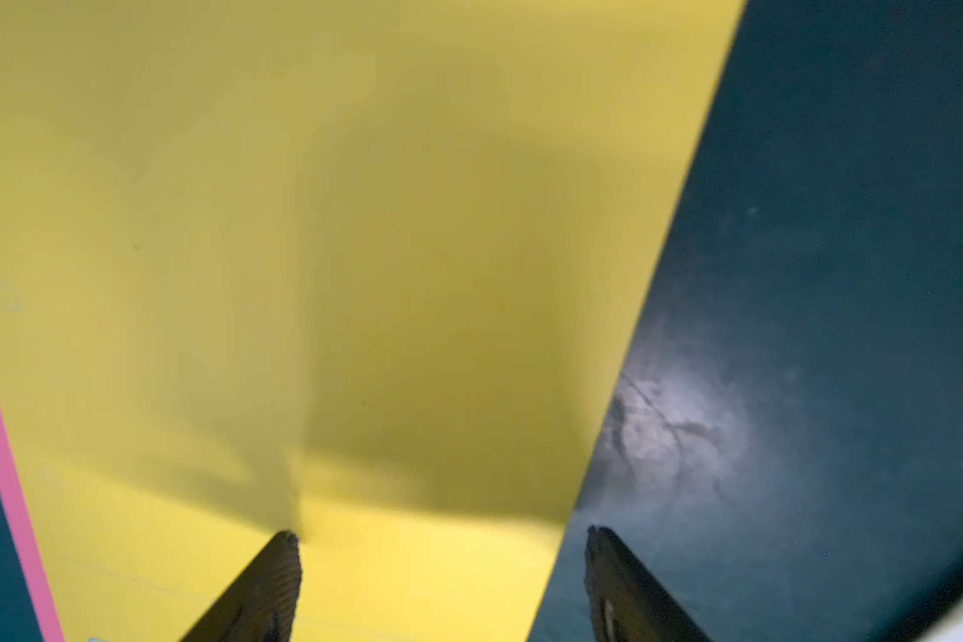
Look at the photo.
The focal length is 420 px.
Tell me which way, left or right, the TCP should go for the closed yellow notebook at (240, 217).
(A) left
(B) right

(A)

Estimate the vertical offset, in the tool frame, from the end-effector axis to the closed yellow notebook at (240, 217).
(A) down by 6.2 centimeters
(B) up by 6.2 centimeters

(B)

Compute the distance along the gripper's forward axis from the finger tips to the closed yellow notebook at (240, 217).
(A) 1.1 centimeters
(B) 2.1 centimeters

(B)

